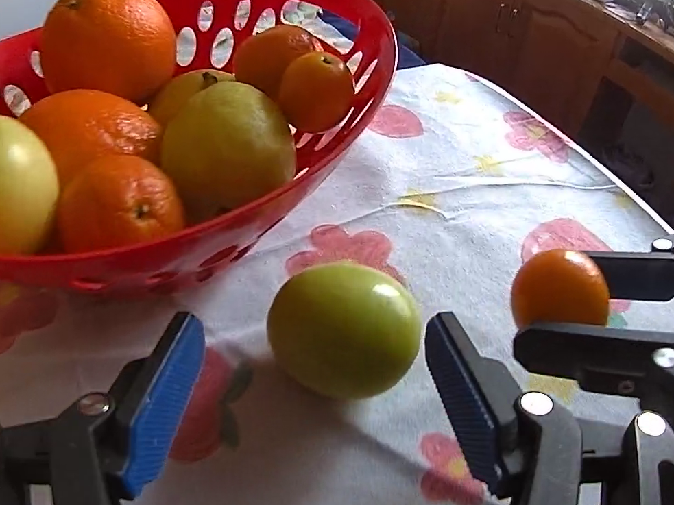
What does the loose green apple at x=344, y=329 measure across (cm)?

5.4cm.

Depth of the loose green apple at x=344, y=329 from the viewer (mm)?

131mm.

